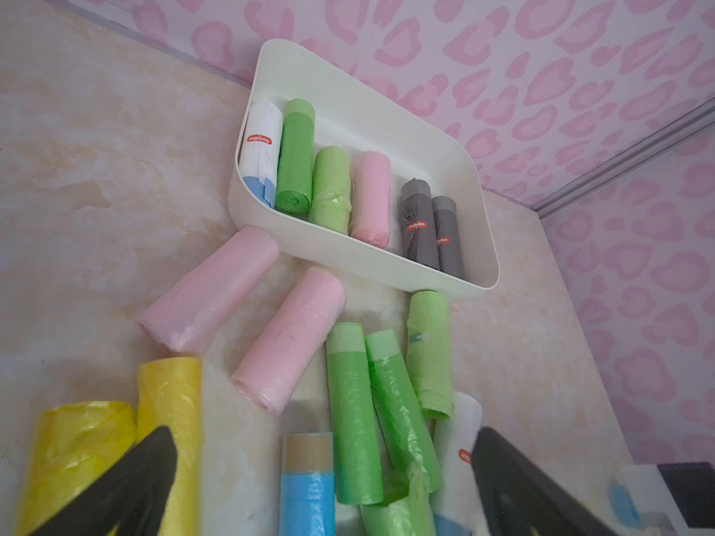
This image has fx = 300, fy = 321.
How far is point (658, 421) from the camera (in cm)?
54.8
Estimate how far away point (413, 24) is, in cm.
40.8
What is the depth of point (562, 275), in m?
0.71
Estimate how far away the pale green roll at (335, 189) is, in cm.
35.5
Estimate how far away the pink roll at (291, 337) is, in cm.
26.2
